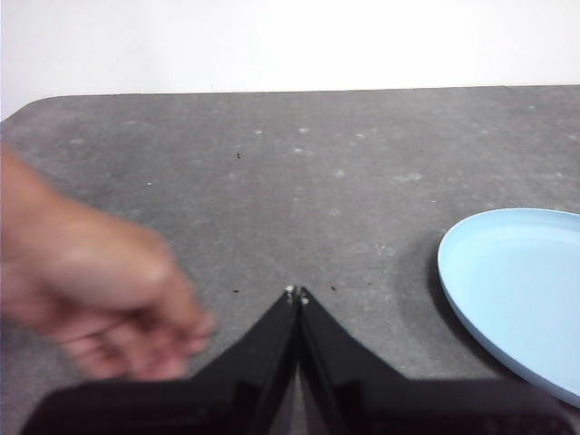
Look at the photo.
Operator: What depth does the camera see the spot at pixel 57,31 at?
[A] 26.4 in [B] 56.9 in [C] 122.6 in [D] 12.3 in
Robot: [A]
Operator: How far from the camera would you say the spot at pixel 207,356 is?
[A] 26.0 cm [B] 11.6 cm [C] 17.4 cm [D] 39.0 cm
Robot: [A]
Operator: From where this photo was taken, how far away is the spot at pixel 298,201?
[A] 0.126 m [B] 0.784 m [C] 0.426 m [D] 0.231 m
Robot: [C]
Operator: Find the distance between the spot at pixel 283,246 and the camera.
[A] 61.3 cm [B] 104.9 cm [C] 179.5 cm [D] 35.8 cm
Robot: [D]
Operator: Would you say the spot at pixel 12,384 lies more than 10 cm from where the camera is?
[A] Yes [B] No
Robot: [A]
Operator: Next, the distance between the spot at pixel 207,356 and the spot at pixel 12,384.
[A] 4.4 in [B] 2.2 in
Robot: [A]
